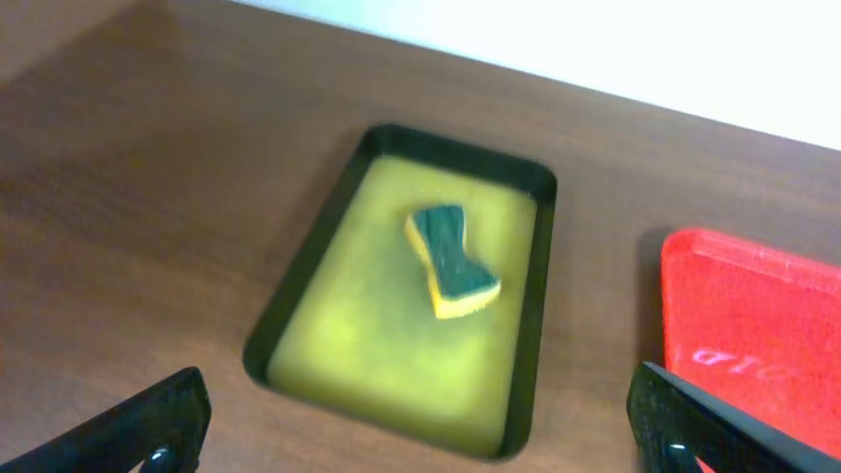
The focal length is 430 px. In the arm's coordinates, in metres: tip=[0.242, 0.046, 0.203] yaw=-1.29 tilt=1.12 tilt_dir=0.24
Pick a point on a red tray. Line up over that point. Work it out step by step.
Red tray: pixel (752, 297)
Spot straight below the gripper: below the picture
Offset right in the picture ≈ 0.327 m
Offset up in the picture ≈ 0.166 m
Picture right, in the arm's axes = (cos(yaw), sin(yaw)) = (cos(-1.29), sin(-1.29)) = (0.277, -0.961)
Picture up, in the arm's axes = (-sin(yaw), cos(yaw)) = (0.961, 0.277)
Move = offset right × picture right + offset up × picture up = 0.327 × (0.277, -0.961) + 0.166 × (0.961, 0.277) = (0.250, -0.268) m
Goal = tip + move = (0.242, 0.046) + (0.250, -0.268) = (0.492, -0.222) m
Distance to move = √(0.250² + (-0.268)²) = 0.367 m
Lined up already (within 0.02 m)? 0.367 ≥ 0.02, so no
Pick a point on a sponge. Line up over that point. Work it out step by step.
Sponge: pixel (465, 287)
Spot straight below the gripper: below the picture
Offset right in the picture ≈ 0.053 m
Offset up in the picture ≈ 0.141 m
Picture right, in the arm's axes = (cos(yaw), sin(yaw)) = (cos(-1.29), sin(-1.29)) = (0.277, -0.961)
Picture up, in the arm's axes = (-sin(yaw), cos(yaw)) = (0.961, 0.277)
Move = offset right × picture right + offset up × picture up = 0.053 × (0.277, -0.961) + 0.141 × (0.961, 0.277) = (0.150, -0.012) m
Goal = tip + move = (0.242, 0.046) + (0.150, -0.012) = (0.392, 0.034) m
Distance to move = √(0.150² + (-0.012)²) = 0.150 m
Lined up already (within 0.02 m)? 0.150 ≥ 0.02, so no
